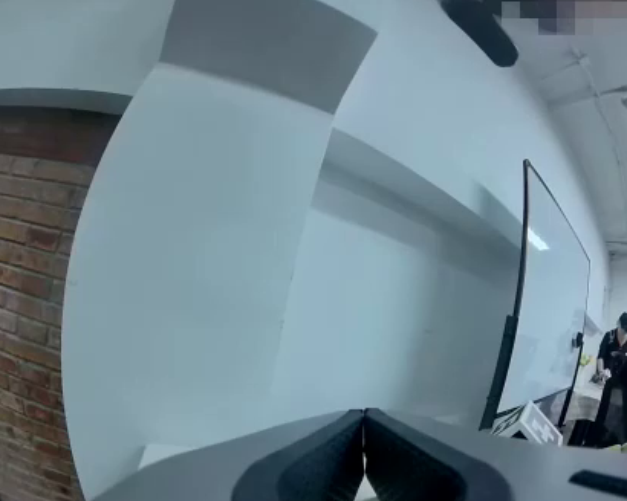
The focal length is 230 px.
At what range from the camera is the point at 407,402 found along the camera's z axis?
69.5 cm

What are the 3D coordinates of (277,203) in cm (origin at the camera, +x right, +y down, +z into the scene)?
(-6.7, -8.7, 44.5)

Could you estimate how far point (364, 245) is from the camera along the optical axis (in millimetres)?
699

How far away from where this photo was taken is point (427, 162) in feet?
2.020

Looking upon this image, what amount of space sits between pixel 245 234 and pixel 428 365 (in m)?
0.794

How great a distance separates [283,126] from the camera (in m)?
0.466

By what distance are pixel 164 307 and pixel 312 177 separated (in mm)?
360

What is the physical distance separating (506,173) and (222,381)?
1.228 m

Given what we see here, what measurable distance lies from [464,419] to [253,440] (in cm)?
127.7

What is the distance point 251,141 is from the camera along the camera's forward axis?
44.4cm

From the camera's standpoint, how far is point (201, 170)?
16.30 inches

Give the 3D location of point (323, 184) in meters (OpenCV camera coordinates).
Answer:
(0.025, -0.193, 0.680)

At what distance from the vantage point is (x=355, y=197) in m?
0.705

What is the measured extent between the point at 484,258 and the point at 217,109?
3.570 ft

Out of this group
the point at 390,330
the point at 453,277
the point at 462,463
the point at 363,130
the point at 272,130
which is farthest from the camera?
the point at 453,277

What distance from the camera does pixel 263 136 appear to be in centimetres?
45.2

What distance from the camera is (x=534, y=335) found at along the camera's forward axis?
1.749 feet

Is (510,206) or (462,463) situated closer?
(462,463)

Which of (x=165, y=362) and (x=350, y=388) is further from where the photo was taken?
(x=350, y=388)

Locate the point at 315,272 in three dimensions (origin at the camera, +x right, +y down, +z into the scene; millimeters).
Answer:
(5, 61, 649)

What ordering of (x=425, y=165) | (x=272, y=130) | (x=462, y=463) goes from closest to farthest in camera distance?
(x=462, y=463) < (x=272, y=130) < (x=425, y=165)

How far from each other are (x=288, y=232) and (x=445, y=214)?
599 millimetres

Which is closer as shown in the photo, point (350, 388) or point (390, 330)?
point (350, 388)
